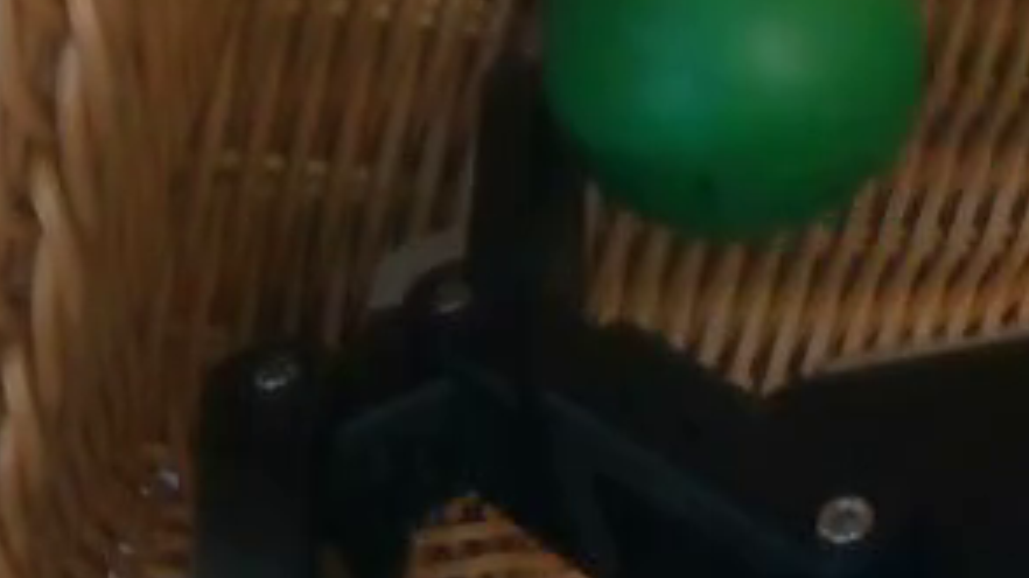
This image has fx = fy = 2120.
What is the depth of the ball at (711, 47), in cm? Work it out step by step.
True span ~ 4.4 cm
Edge pixels: (540, 47), (925, 47)
Span in the image = 925 - 540 = 385 px
Depth = focal length * true span / span in the image = 2120 * 4.4 / 385 = 24.2 cm
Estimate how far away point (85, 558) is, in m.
0.276
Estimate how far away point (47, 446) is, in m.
0.223
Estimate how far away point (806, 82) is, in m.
0.228
